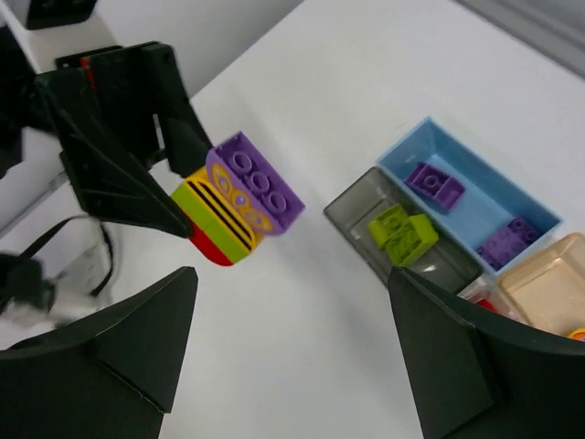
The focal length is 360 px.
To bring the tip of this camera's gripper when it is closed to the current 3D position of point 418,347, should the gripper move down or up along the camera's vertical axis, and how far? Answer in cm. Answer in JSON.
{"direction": "down", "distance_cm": 1.9}

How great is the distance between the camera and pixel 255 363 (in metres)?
0.450

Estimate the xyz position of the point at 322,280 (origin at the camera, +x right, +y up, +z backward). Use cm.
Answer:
(2.9, -7.0, -45.1)

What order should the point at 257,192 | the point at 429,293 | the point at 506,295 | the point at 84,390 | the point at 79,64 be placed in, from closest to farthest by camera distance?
1. the point at 84,390
2. the point at 429,293
3. the point at 257,192
4. the point at 79,64
5. the point at 506,295

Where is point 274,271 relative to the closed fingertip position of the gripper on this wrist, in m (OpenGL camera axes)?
(-0.030, -0.042, -0.334)

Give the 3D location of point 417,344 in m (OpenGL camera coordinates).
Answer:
(0.039, -0.040, -0.118)

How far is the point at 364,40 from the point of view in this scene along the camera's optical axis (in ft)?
1.824

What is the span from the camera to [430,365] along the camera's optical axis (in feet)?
0.350

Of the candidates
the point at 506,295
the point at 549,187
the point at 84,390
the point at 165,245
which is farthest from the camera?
the point at 165,245

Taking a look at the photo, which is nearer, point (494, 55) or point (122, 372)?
point (122, 372)

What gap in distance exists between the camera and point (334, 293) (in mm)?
440

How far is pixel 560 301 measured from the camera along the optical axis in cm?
34.4

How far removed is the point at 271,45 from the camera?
0.640 metres

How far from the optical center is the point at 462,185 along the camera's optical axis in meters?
0.384

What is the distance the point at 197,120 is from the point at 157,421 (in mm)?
218

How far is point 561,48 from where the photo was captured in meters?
0.433

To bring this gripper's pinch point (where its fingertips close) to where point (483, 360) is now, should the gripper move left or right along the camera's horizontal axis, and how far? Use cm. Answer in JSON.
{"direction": "right", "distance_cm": 4.2}

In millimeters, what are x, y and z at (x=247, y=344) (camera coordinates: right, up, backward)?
(-67, -155, -463)

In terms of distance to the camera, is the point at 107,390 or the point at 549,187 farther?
the point at 549,187

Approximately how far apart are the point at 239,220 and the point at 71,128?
11.1 cm

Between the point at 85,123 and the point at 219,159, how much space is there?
0.088 meters

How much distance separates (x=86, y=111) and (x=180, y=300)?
0.149 meters

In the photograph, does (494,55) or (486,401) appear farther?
(494,55)

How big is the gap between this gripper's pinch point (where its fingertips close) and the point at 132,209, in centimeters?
14.4

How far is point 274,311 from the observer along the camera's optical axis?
0.463 metres

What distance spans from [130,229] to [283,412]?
406mm

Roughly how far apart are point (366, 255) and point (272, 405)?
0.210 meters
